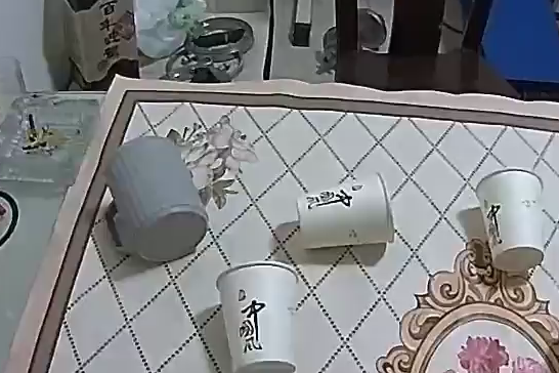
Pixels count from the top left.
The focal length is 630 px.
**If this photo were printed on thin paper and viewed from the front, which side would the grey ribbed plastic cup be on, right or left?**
Left

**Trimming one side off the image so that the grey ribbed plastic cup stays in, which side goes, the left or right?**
Right

